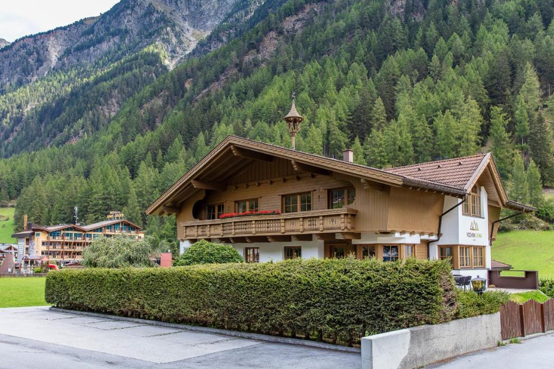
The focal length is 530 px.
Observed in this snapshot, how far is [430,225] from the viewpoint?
24.7m

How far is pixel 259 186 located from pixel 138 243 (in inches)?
356

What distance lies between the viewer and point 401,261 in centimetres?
1242

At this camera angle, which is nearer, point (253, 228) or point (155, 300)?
point (155, 300)

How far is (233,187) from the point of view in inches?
1172

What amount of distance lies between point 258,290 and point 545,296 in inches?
771

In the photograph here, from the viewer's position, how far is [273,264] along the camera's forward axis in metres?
15.3

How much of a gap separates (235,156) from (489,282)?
1607 cm

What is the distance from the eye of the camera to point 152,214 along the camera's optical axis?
31928 mm

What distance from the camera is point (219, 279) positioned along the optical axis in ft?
52.7

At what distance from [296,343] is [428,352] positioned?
13.7 feet

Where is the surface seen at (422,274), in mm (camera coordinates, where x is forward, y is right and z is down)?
(11555, 3210, 1990)

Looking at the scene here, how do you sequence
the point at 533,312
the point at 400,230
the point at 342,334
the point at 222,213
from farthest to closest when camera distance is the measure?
the point at 222,213 → the point at 400,230 → the point at 533,312 → the point at 342,334

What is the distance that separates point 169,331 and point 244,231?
10053mm

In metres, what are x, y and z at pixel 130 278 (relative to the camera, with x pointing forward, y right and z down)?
(19.83, -5.48, 3.53)

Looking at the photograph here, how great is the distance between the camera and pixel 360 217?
74.3 feet

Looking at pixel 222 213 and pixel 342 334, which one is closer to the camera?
pixel 342 334

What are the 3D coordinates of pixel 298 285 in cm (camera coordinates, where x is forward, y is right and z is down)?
(1382, 58, 266)

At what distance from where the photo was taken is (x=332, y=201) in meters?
24.8

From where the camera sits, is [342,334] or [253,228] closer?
[342,334]

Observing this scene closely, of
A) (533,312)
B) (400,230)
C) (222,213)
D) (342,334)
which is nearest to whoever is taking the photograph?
(342,334)

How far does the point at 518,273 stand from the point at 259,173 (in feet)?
103

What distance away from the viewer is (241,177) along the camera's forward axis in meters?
29.1
